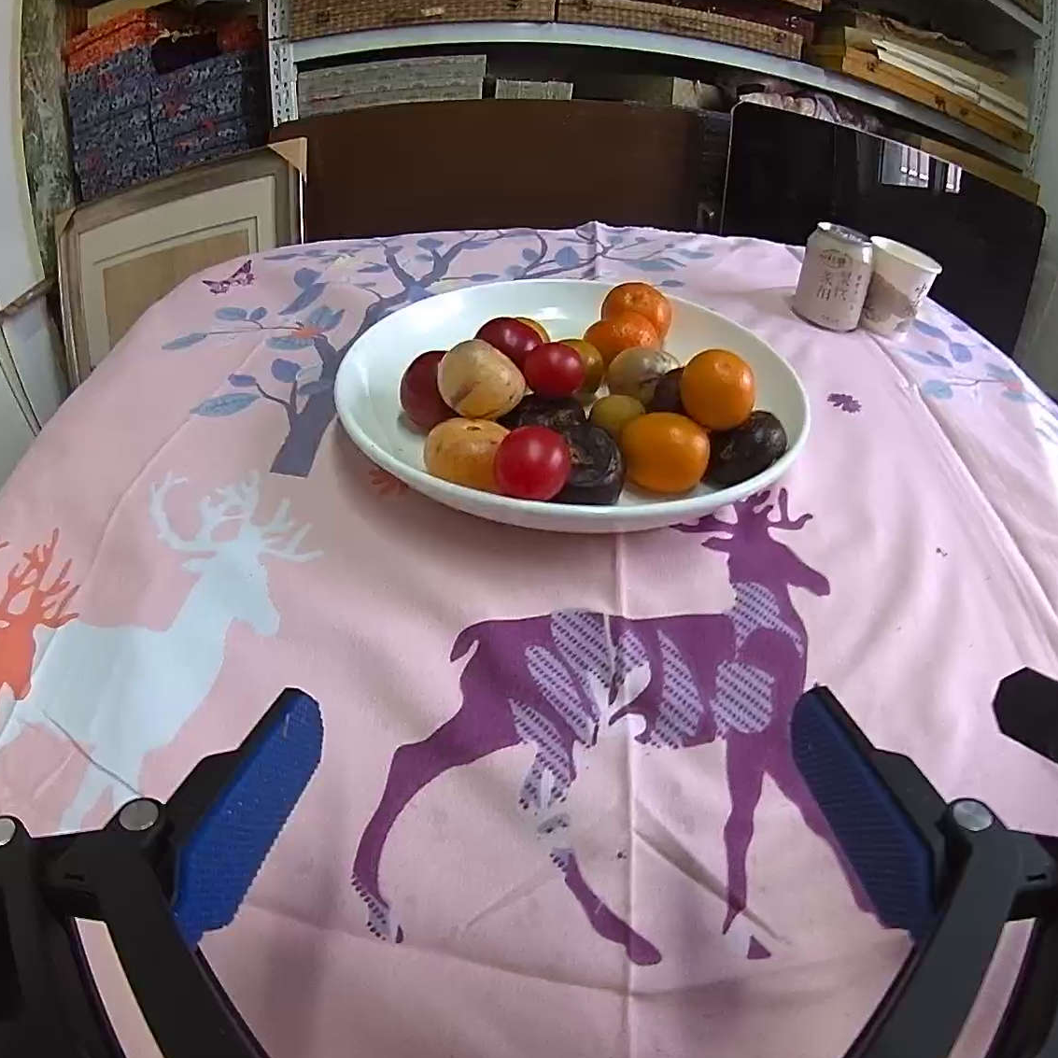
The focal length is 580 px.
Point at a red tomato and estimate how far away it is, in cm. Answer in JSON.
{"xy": [534, 461], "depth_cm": 21.6}
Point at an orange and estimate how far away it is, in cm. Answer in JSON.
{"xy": [715, 381], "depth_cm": 23.7}
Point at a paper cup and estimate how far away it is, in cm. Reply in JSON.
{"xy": [902, 279], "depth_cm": 40.8}
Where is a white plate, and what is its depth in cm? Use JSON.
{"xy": [368, 381], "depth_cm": 29.6}
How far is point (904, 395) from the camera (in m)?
0.38
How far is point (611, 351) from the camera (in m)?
0.31
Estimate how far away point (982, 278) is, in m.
1.06
